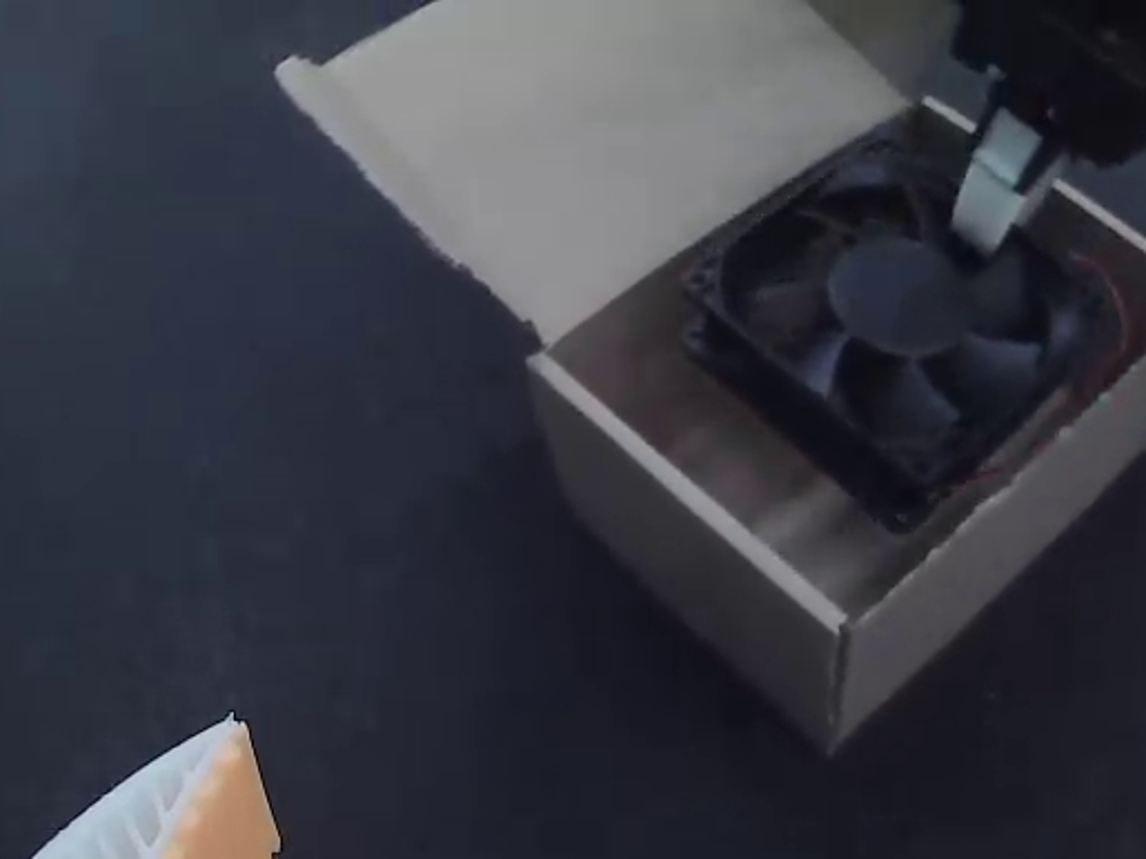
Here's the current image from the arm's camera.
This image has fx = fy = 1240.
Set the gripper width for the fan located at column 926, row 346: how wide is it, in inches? It measures about 3.8 in.
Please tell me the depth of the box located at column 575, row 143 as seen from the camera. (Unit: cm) 36.6 cm.
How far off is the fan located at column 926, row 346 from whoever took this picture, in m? Roughly 0.335 m from the viewpoint.
